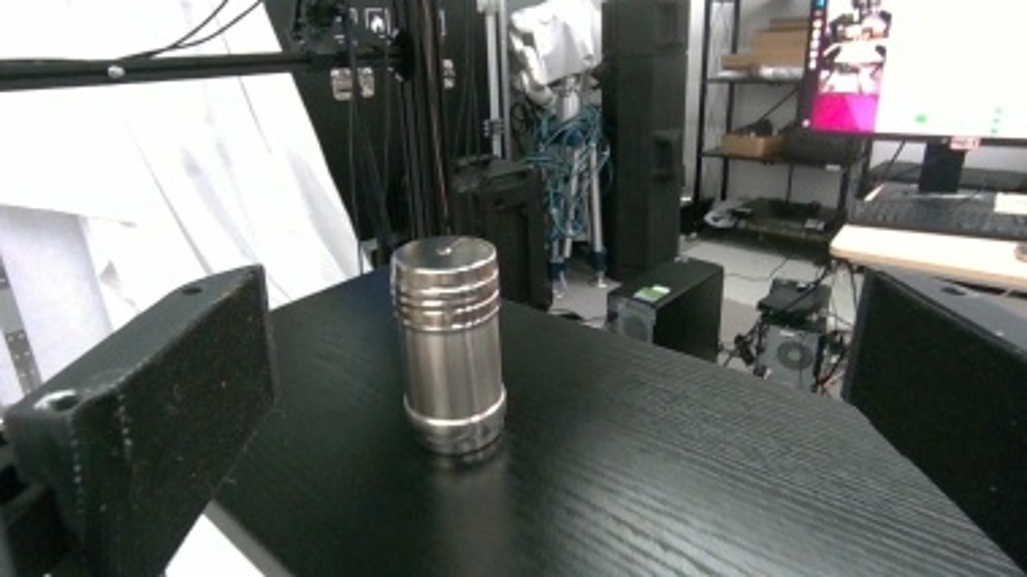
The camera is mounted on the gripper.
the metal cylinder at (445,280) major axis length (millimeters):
85
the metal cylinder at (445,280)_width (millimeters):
36
